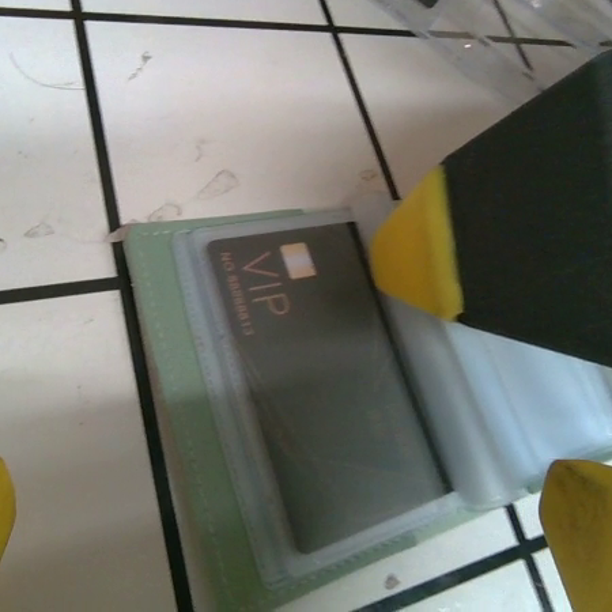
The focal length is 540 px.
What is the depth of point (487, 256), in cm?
11.0
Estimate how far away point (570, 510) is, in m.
0.087
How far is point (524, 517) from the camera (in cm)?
16.2
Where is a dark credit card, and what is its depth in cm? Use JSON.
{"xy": [351, 459], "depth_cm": 14.8}
